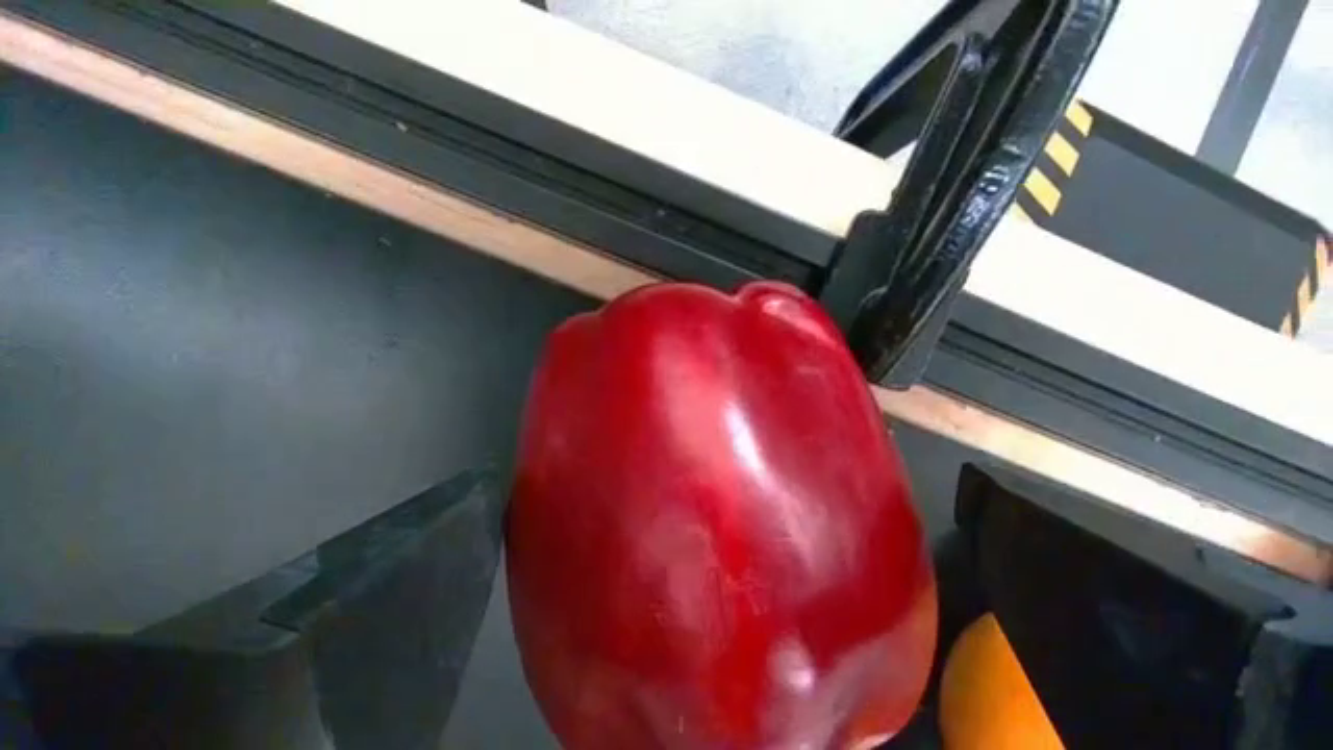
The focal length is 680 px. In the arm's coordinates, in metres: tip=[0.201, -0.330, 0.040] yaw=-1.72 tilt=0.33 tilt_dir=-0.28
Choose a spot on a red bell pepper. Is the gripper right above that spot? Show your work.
Red bell pepper: pixel (723, 582)
Going straight down, the gripper lands at: (744, 490)
Error right in the picture: about -0.006 m
Error up in the picture: about -0.007 m
Picture right, in the arm's axes = (cos(yaw), sin(yaw)) = (cos(-1.72), sin(-1.72)) = (-0.149, -0.989)
Picture up, in the arm's axes = (-sin(yaw), cos(yaw)) = (0.989, -0.149)
Move = error right * picture right + error up * picture up = -0.006 * (-0.149, -0.989) + (-0.007) * (0.989, -0.149) = (-0.006, 0.007) m
New position = tip + move = (0.201, -0.330) + (-0.006, 0.007) = (0.195, -0.323) m
Distance to move = sqrt((-0.006)^2 + 0.007^2) = 0.009 m
Lined up (within 0.02 m)? 0.009 < 0.02, so yes
